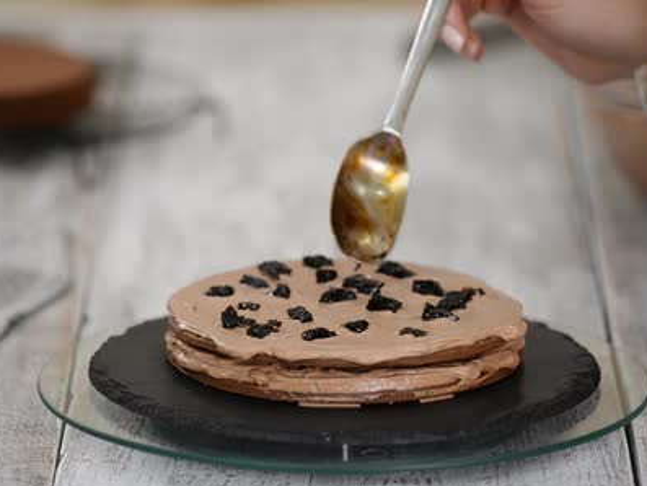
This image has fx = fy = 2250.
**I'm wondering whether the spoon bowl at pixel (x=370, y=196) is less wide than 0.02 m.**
No

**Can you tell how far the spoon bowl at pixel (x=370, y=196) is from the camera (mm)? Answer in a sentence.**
The spoon bowl at pixel (x=370, y=196) sits 1173 mm from the camera.

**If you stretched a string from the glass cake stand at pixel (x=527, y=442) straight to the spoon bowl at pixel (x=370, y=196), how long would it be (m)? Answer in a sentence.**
The vector from the glass cake stand at pixel (x=527, y=442) to the spoon bowl at pixel (x=370, y=196) has a length of 0.160 m.

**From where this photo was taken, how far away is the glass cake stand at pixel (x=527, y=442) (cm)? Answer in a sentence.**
The depth of the glass cake stand at pixel (x=527, y=442) is 110.2 cm.

